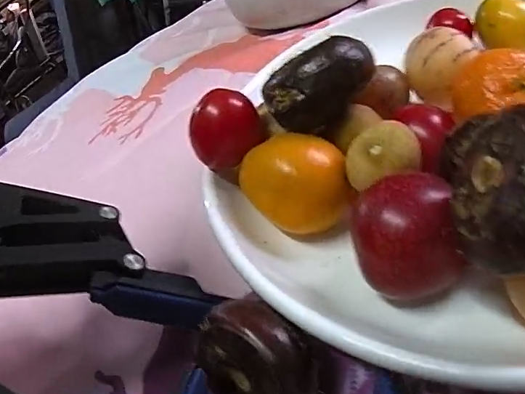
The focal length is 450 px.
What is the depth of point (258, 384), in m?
0.121
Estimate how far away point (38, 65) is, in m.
2.792
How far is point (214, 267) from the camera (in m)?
0.191
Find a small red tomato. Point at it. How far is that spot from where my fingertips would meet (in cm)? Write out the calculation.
Where the fingertips would meet: pixel (294, 384), depth ≈ 12.9 cm
Small red tomato: pixel (225, 126), depth ≈ 16.3 cm
Ahead = object depth − fingertip depth = 16.3 − 12.9 = 3.4 cm
Right of the fingertips ≈ -2.6 cm
Down from the fingertips ≈ -8.8 cm
Total distance = √(ahead² + right² + down²) = √(3.4² + (-2.6)² + (-8.8)²) = 9.8 cm
